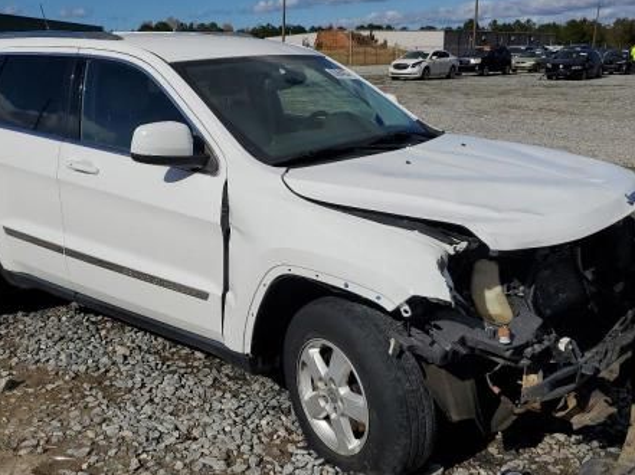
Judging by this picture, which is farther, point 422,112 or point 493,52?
point 493,52

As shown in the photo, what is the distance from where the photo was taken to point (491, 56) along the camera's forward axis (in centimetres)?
4380

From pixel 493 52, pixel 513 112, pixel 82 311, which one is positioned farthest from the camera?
pixel 493 52

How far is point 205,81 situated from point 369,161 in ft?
3.19

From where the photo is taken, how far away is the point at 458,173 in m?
3.59

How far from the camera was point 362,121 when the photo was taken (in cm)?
438

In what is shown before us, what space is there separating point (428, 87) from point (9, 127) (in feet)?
98.1

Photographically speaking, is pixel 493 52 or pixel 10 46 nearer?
pixel 10 46

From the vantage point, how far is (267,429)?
12.9 feet

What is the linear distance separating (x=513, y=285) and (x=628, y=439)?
0.76m

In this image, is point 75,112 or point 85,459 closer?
point 85,459

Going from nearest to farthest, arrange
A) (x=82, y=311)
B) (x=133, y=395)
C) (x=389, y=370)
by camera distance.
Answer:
(x=389, y=370)
(x=133, y=395)
(x=82, y=311)

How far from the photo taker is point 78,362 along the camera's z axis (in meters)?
4.71

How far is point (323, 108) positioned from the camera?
4408 mm

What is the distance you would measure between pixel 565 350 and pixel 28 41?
3679 mm

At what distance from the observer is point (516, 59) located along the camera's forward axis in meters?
46.1

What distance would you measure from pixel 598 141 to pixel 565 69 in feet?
78.5

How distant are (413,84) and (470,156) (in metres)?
32.3

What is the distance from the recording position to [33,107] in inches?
182

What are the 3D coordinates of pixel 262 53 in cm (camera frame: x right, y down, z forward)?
(-32, -107, 455)

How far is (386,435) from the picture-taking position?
126 inches

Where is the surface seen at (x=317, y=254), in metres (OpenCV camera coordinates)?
(0.00, 0.07, 3.23)

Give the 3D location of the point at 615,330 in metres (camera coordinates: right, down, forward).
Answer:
(1.32, 0.41, 3.50)
